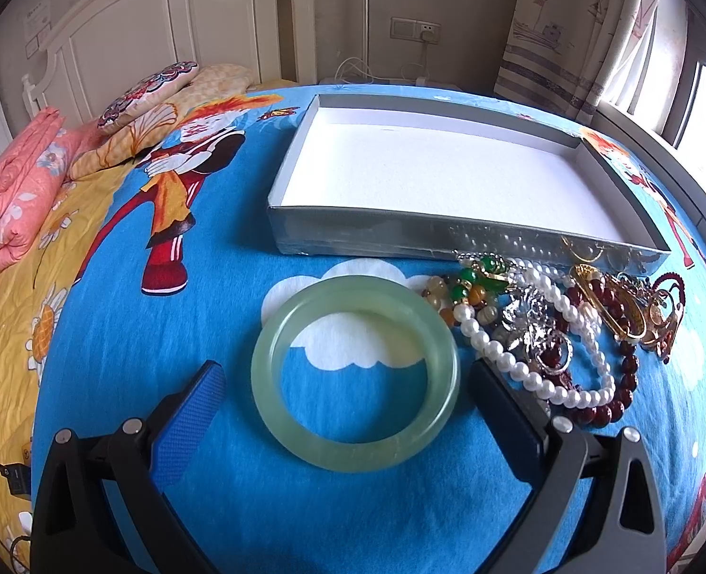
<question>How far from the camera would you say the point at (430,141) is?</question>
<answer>roughly 0.223 m</answer>
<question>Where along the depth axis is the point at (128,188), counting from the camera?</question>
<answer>roughly 0.197 m</answer>
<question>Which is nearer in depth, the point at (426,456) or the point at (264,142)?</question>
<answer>the point at (426,456)</answer>
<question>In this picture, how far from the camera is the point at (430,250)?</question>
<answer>roughly 0.140 m</answer>
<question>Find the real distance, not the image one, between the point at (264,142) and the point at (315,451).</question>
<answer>roughly 0.239 m</answer>
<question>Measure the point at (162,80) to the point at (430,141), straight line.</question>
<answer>roughly 0.814 m</answer>
